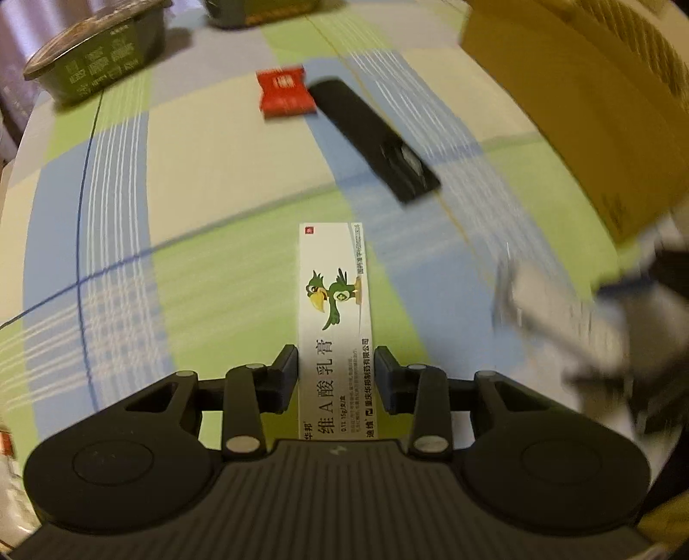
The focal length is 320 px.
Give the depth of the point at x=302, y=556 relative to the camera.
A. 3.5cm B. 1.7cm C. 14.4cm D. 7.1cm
A.
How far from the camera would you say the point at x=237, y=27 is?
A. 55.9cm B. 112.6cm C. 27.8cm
C.
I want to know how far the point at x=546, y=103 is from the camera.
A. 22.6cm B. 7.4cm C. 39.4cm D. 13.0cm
A.
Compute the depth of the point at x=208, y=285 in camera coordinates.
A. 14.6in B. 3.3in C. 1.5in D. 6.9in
D.
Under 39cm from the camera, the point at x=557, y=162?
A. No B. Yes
B.
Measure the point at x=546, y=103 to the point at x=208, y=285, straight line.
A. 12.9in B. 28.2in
A.
